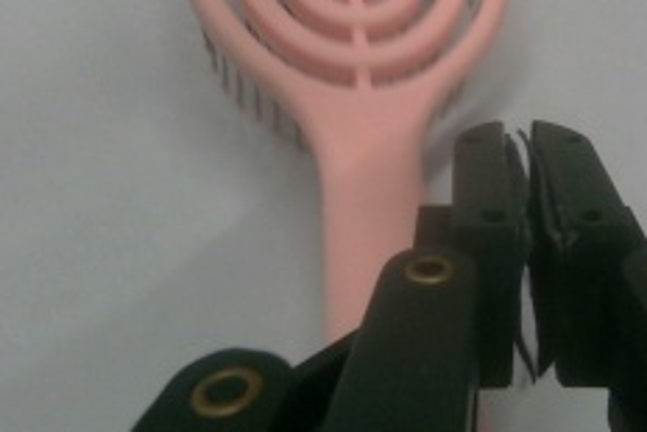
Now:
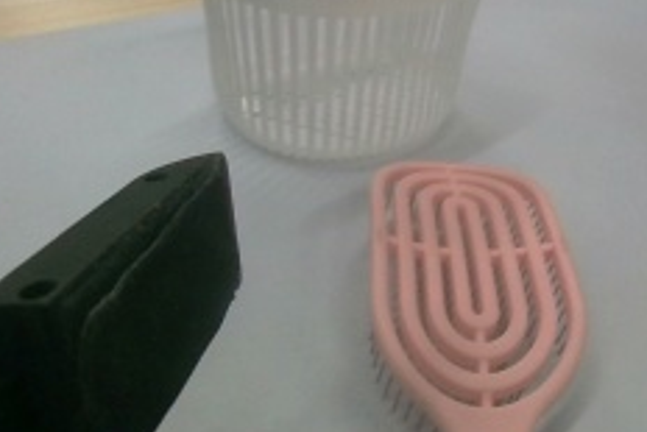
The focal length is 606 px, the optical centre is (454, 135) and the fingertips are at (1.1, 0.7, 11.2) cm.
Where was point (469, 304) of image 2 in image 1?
out of view
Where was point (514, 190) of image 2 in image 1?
out of view
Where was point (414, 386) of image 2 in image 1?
[251, 60]
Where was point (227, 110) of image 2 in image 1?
out of view
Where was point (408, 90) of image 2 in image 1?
out of view
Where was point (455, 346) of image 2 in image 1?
[317, 10]
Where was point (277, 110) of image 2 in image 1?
out of view
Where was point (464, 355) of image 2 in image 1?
[330, 20]
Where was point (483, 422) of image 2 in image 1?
[357, 106]
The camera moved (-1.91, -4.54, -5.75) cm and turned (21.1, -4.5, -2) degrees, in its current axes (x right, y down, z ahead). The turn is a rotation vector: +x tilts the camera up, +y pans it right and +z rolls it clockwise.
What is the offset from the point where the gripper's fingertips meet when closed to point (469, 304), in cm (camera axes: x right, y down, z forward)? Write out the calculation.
Same point in image 1: out of view, so can't triangulate
Depth ≈ 20.0 cm
Right of the camera = (x − centre x) × depth ÷ focal length = (469 − 454) × 20.0 ÷ 606 = 0.5 cm
Down from the camera = (y − centre y) × depth ÷ focal length = (304 − 135) × 20.0 ÷ 606 = 5.6 cm
From the fingertips = (right, down, depth) − fingertips = (0.5, 5.6, 20.0) − (1.1, 0.7, 11.2) = (-0.6, 4.9, 8.8) cm
Would the fingertips close on that exact spot? no
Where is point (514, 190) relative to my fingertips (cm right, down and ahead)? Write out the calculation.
Same point in image 1: out of view, so can't triangulate
Depth ≈ 25.2 cm
Right of the camera = (x − centre x) × depth ÷ focal length = (514 − 454) × 25.2 ÷ 606 = 2.5 cm
Down from the camera = (y − centre y) × depth ÷ focal length = (190 − 135) × 25.2 ÷ 606 = 2.3 cm
From the fingertips = (right, down, depth) − fingertips = (2.5, 2.3, 25.2) − (1.1, 0.7, 11.2) = (1.4, 1.6, 14.0) cm
Would the fingertips close on that exact spot? no
